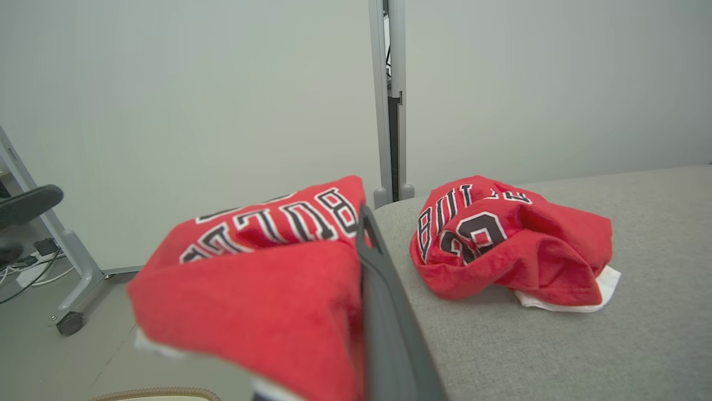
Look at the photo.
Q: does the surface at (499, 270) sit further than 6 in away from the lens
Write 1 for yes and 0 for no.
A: 1
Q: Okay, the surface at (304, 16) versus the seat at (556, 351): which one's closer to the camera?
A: The seat at (556, 351).
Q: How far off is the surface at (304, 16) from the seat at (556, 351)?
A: 27.6 in.
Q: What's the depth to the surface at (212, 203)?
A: 30.9 in.
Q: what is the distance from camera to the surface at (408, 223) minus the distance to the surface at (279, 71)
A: -8.0 in.
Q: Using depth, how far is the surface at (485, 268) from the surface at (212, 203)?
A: 29.8 in.
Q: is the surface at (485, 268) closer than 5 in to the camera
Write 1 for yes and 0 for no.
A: 0
